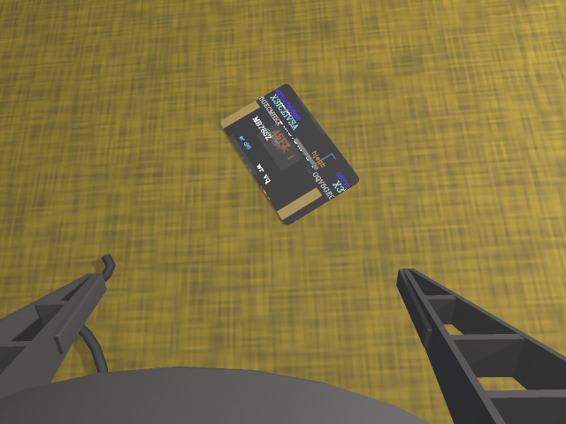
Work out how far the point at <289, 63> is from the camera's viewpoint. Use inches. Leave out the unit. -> 10.7
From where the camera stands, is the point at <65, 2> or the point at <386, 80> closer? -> point at <386, 80>
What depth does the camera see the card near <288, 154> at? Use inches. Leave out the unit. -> 9.8
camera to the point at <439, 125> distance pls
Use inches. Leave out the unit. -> 9.8
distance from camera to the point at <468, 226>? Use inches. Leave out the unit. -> 8.9
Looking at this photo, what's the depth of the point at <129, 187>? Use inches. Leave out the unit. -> 9.9
